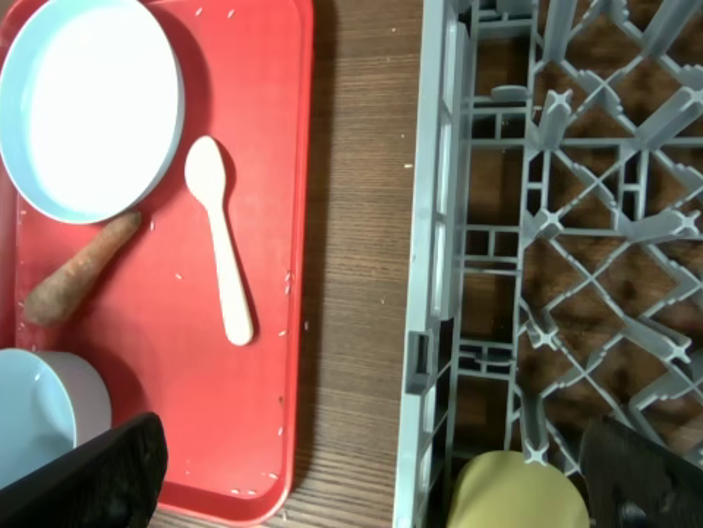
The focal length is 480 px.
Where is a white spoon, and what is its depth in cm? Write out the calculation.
Position in the image: (204, 162)
Edges: (197, 141), (247, 343)
Apparent span = √((247 - 197)² + (343 - 141)²) = 208 px
Actual span ≈ 15.7 cm
Depth = focal length × actual span / apparent span = 480 × 15.7 / 208 = 36.2 cm
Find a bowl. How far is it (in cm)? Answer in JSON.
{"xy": [37, 402], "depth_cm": 41.3}
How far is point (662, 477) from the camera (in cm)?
7.0
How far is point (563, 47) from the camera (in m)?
0.260
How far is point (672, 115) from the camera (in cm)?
20.4
